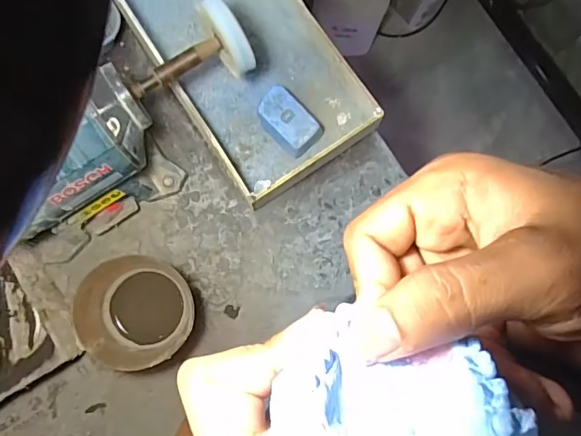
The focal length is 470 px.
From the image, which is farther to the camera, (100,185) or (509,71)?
(509,71)

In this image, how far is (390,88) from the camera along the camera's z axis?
4.448 ft

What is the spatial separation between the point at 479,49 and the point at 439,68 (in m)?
0.11

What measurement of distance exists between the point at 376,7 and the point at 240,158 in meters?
0.77

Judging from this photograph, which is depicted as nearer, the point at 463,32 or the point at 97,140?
the point at 97,140

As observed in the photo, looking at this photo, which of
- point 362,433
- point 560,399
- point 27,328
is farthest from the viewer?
point 27,328

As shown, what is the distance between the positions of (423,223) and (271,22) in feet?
1.65

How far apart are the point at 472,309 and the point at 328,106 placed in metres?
0.50

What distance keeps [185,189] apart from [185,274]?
0.351ft

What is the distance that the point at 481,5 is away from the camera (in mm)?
1234

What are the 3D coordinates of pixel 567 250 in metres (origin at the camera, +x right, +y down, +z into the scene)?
(0.080, 0.009, 0.135)

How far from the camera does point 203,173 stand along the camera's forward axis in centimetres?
60.0

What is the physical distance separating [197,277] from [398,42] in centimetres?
106.0

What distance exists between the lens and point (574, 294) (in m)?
0.13

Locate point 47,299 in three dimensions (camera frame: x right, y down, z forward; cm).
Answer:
(-28.0, 9.4, 54.4)

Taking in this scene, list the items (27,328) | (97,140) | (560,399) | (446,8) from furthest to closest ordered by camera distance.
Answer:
(446,8) > (27,328) > (97,140) > (560,399)

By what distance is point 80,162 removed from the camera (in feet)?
1.41

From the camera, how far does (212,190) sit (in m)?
0.60

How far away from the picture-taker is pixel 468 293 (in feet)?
0.44

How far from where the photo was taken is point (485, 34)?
1275 mm

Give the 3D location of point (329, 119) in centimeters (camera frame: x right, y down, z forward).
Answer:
(5.0, -12.7, 60.5)

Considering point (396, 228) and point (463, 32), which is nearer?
point (396, 228)

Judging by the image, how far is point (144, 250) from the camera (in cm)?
58.3
